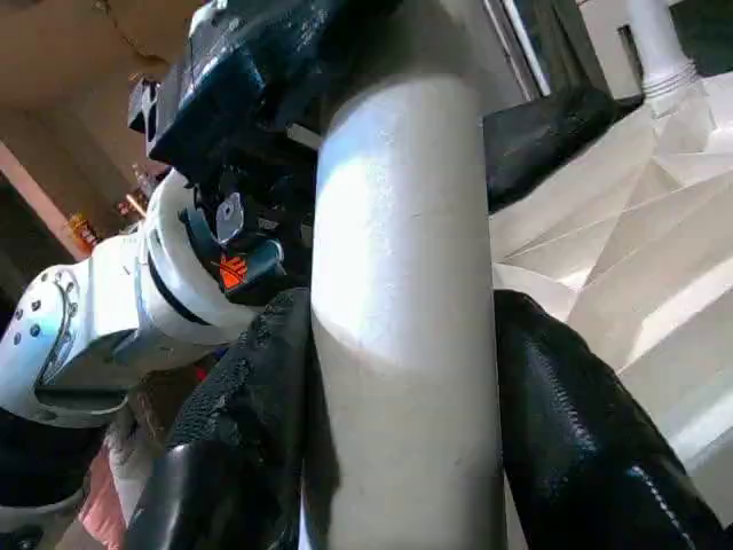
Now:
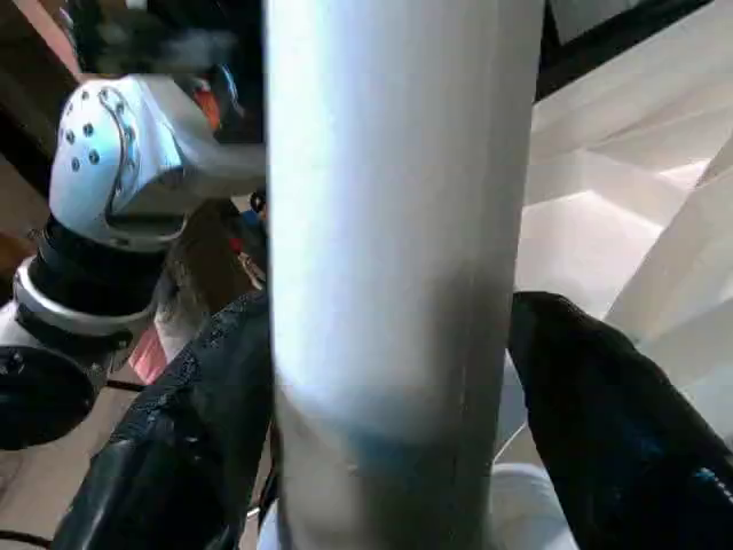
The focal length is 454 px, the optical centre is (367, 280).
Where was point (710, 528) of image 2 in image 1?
on the gripper
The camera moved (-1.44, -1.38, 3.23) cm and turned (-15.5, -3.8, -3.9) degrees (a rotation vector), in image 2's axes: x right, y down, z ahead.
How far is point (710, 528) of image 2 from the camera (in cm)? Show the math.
In image 1: it moves with the camera, so can't triangulate
Estimated depth ≈ 5.3 cm
